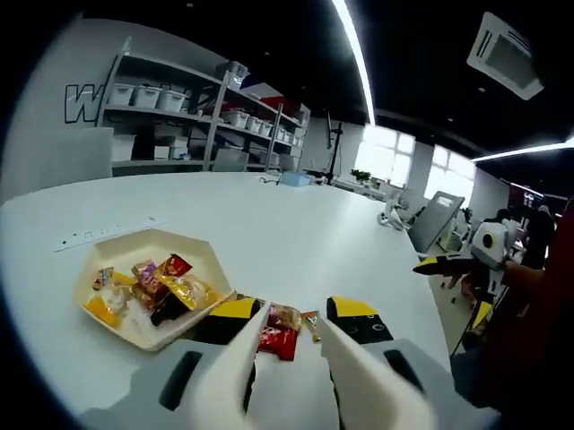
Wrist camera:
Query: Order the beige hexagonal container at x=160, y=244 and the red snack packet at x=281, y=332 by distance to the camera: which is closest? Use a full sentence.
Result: Checking the beige hexagonal container at x=160, y=244 against the red snack packet at x=281, y=332, the one with less depth is the red snack packet.
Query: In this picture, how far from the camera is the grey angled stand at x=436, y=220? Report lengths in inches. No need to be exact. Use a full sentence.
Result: The estimated depth of the grey angled stand at x=436, y=220 from the camera is 30 inches.
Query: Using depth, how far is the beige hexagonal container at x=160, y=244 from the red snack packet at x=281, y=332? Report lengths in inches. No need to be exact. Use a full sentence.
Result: The distance separating the beige hexagonal container at x=160, y=244 and the red snack packet at x=281, y=332 is roughly 9 inches.
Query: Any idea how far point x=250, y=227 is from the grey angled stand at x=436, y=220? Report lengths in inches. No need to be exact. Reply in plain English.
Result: Straight-line distance, point x=250, y=227 to the grey angled stand at x=436, y=220: 35 inches.
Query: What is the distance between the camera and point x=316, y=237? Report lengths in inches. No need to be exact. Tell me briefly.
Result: Point x=316, y=237 lies at roughly 18 inches from the camera.
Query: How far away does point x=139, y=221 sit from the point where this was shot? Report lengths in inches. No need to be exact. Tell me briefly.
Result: The camera is separated from point x=139, y=221 by 12 inches.
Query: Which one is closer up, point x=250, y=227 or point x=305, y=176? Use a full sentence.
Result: Between point x=250, y=227 and point x=305, y=176, the lens is nearest to point x=250, y=227.
